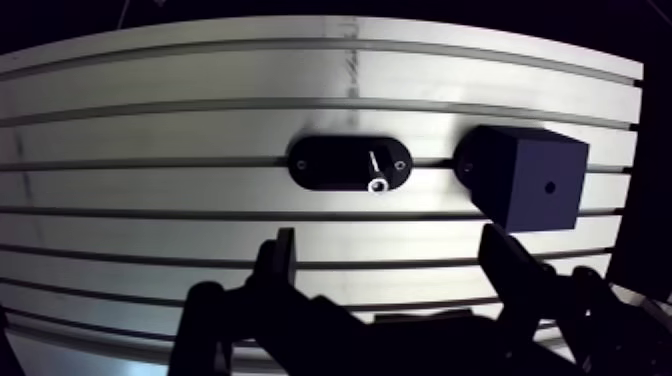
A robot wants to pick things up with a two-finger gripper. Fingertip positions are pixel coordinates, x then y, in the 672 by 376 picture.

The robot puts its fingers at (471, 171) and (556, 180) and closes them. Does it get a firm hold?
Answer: No

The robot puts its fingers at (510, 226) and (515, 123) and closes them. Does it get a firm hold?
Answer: Yes

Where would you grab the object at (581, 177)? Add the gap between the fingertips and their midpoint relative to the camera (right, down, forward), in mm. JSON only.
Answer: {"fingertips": [[512, 226], [526, 123]], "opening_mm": 90, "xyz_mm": [167, -13, 291]}

